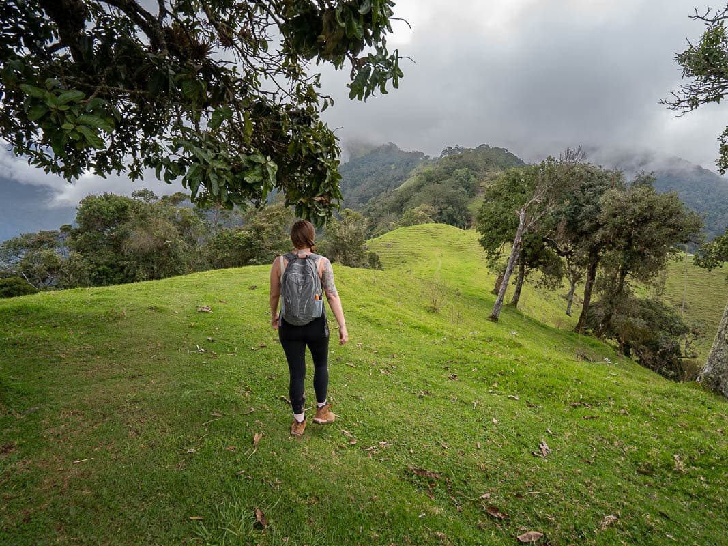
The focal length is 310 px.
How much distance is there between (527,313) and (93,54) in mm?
25415

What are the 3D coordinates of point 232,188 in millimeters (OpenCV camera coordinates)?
(-1328, -869, 3244)

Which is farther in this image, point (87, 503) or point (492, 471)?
point (492, 471)

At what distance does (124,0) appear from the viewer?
12.1ft

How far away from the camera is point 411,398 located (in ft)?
16.4

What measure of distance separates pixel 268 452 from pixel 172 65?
4.30 metres

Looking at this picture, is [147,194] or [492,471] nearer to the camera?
[492,471]

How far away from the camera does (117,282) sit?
2604cm

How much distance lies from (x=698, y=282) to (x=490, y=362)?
2699 inches

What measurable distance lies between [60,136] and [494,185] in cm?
2384

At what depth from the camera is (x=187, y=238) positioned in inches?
1317

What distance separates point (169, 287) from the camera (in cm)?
1202

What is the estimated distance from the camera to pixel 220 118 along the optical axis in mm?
3061

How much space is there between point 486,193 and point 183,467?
78.8 feet

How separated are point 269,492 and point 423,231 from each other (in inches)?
2201

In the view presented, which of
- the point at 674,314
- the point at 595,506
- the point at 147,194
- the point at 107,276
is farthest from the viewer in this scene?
the point at 147,194

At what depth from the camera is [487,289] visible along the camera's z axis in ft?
95.4

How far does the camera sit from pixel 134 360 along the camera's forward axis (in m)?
5.15

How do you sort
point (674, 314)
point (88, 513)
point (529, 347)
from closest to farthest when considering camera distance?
point (88, 513) → point (529, 347) → point (674, 314)

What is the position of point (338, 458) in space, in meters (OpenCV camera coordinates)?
(-0.25, 1.99, 3.30)

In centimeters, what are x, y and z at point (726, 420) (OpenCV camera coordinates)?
(553, 224, 432)

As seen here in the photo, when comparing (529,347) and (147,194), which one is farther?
(147,194)

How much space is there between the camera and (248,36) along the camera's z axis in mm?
4773
